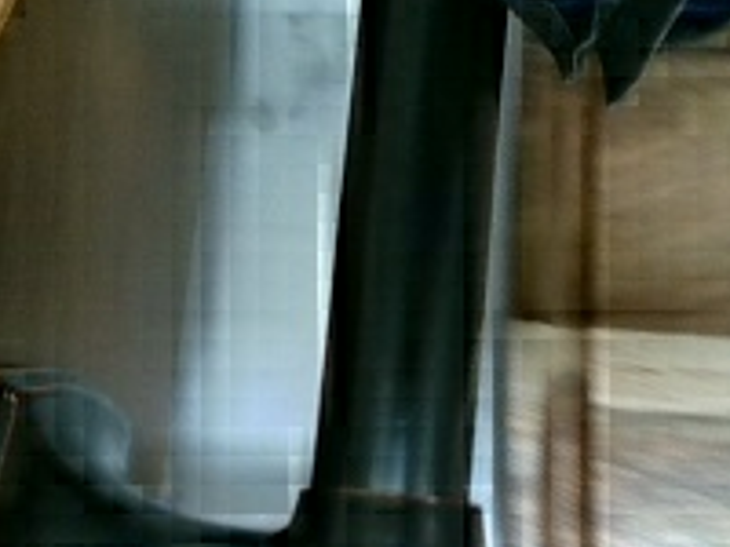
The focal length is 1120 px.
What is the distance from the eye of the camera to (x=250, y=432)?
22.1 cm

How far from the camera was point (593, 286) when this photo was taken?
0.22 metres

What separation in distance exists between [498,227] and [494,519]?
0.06 meters

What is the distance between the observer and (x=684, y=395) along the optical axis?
0.21 metres

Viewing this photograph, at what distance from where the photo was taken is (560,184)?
0.22m

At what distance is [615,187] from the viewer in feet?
0.72

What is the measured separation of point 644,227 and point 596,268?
1.2 cm

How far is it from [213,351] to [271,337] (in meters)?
0.01

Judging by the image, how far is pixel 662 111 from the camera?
0.22 m

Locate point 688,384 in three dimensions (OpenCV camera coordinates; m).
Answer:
(0.060, 0.021, 0.210)

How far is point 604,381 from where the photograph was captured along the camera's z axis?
21.2 cm

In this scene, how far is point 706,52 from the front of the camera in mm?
222

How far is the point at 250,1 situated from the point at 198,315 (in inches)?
2.71

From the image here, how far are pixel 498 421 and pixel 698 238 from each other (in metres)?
0.05

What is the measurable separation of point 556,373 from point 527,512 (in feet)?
0.09

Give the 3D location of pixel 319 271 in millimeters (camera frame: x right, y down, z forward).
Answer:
(-9, 0, 227)

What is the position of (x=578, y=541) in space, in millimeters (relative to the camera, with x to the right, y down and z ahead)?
(39, 49, 206)

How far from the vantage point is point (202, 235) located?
0.23 m
